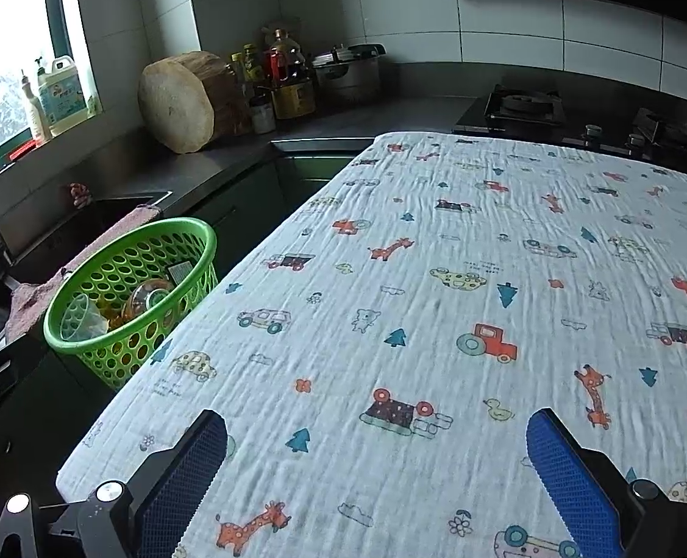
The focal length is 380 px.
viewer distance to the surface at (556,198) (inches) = 17
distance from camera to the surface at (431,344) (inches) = 11
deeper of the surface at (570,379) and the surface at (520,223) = surface at (520,223)
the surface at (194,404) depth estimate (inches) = 10
